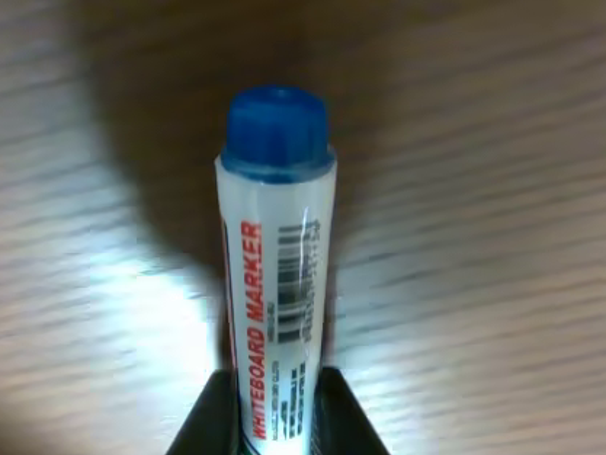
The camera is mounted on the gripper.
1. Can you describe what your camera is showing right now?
A white whiteboard marker with a blue end and red lettering is at the tips of my black gripper, above a blurry brown surface with a bright patch of reflected light.
2. Let me know the depth of the marker at (276, 250). A rough figure will do. Reply in plain English.
Roughly 6 centimeters from the viewpoint.
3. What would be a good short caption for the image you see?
Whiteboard marker at the gripper's fingertips
